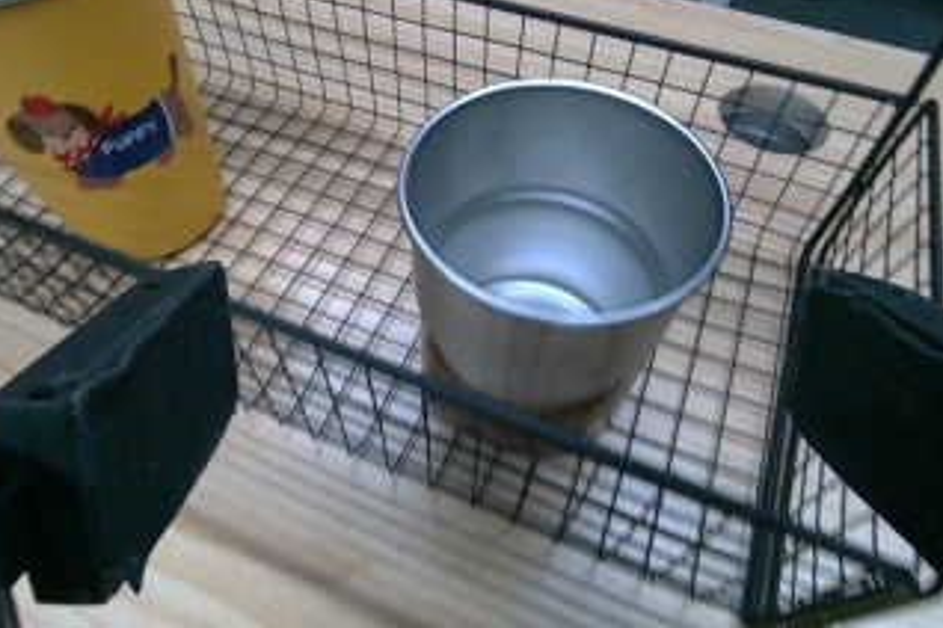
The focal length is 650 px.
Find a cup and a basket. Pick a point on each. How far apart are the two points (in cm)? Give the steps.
Cup: pixel (567, 205), depth ≈ 20.6 cm
Basket: pixel (336, 48), depth ≈ 33.2 cm
Difference in the image plane ≈ 13.5 cm
Depth difference = 33.2 - 20.6 = 12.6 cm
Distance = sqrt(difference in the image plane^2 + depth difference^2) = sqrt(13.5^2 + 12.6^2) = 18.5 cm
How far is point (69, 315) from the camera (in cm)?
23.4
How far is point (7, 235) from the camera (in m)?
0.256
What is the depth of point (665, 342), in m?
0.225
